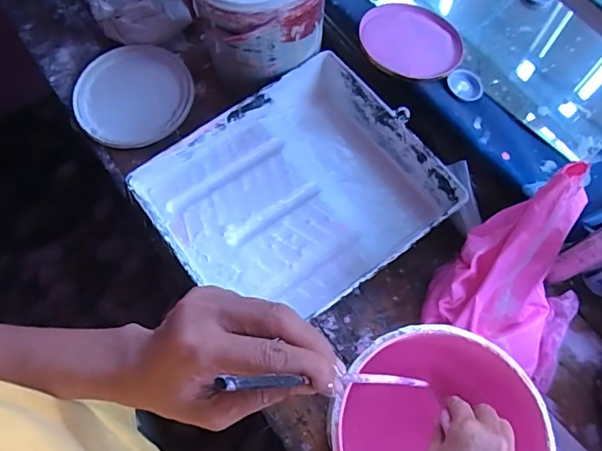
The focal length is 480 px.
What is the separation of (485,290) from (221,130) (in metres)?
0.40

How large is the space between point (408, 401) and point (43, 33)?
2.633ft

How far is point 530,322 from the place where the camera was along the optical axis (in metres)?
0.57

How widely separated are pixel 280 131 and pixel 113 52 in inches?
11.87

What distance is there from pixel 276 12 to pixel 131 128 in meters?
0.29

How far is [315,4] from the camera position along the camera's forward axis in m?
0.59

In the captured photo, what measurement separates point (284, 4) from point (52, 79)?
42.2cm

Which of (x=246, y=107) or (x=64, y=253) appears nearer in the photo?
(x=246, y=107)

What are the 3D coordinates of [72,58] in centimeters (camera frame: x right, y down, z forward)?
(-36.6, -26.7, 75.0)

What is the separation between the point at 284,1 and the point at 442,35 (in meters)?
0.28

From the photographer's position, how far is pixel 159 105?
28.15 inches

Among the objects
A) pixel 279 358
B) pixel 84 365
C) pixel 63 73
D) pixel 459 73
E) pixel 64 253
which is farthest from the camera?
pixel 64 253

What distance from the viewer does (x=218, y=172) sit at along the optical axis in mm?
647

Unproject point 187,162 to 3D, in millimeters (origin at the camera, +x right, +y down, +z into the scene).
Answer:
(-157, -87, 649)

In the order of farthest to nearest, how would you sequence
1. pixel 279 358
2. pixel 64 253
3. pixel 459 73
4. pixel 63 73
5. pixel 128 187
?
pixel 64 253, pixel 63 73, pixel 459 73, pixel 128 187, pixel 279 358

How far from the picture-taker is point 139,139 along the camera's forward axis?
2.285 ft

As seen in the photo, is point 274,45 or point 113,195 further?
point 113,195

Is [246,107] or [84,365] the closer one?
[84,365]

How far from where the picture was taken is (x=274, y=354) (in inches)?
9.19

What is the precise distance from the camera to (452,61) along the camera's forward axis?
686 millimetres

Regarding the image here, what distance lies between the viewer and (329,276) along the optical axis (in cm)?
59.9

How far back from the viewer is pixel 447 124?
640 millimetres

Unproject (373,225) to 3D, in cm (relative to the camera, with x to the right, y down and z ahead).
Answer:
(9.5, 0.0, 63.3)
